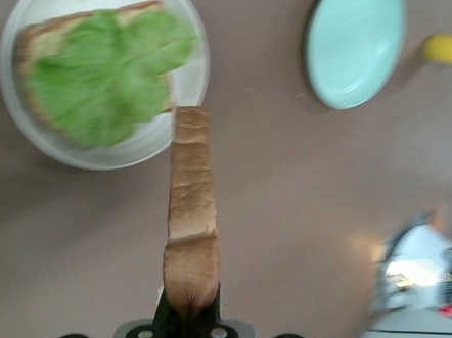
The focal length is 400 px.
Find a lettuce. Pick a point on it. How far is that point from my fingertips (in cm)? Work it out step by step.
Where the fingertips would meet: at (191, 303), depth: about 16.4 cm
Lettuce: at (104, 85), depth: about 37.2 cm
Forward = object depth - fingertip depth = 37.2 - 16.4 = 20.8 cm
Right of the fingertips: about -9.4 cm
Down from the fingertips: about -12.7 cm
Straight-line distance = sqrt(forward^2 + right^2 + down^2) = sqrt(20.8^2 + (-9.4)^2 + (-12.7)^2) = 26.1 cm
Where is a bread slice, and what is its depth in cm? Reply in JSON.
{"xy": [190, 261], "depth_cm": 13.4}
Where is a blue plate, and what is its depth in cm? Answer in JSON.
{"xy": [357, 32], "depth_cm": 59.7}
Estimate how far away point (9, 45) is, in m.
0.337
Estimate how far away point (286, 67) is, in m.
0.546
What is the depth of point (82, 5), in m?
0.368
